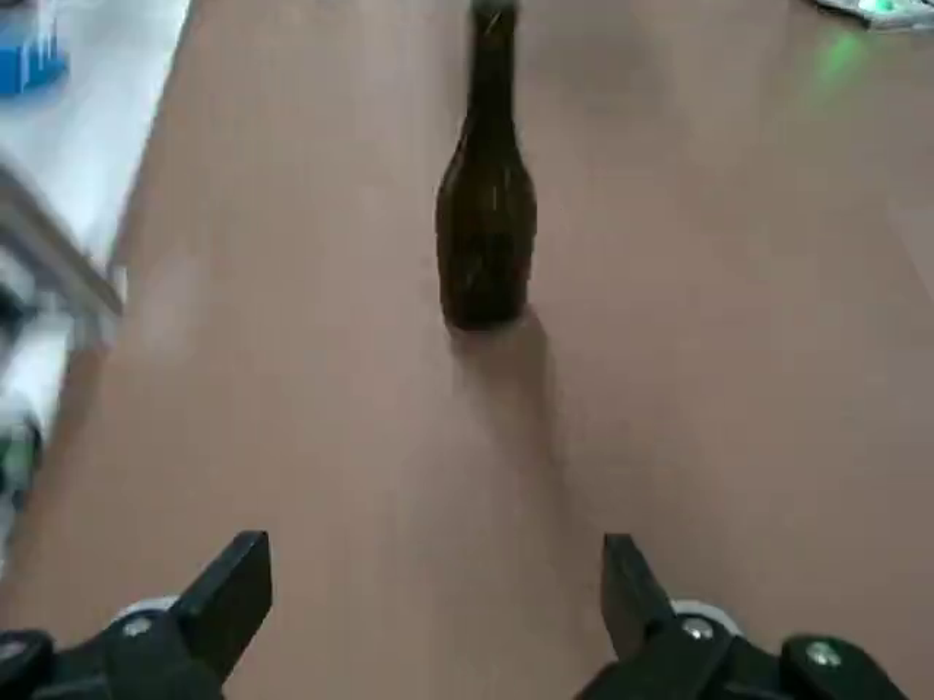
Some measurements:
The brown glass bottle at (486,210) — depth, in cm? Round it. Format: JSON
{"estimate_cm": 44}
